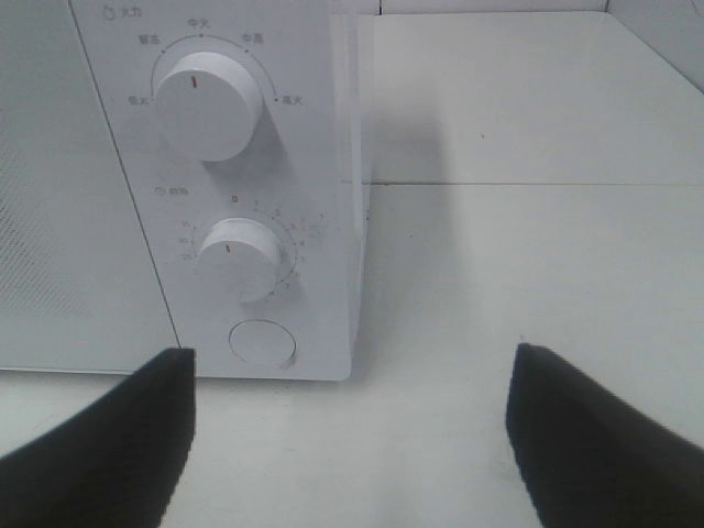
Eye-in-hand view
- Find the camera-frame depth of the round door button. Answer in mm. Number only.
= 292
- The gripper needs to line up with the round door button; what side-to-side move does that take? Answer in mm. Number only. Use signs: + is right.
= -45
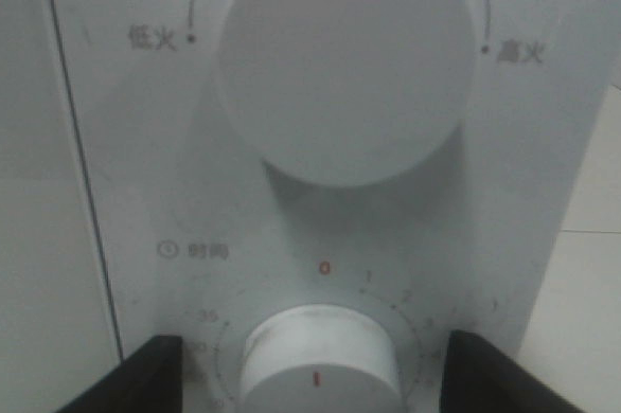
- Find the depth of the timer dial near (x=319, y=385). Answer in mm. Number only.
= 105
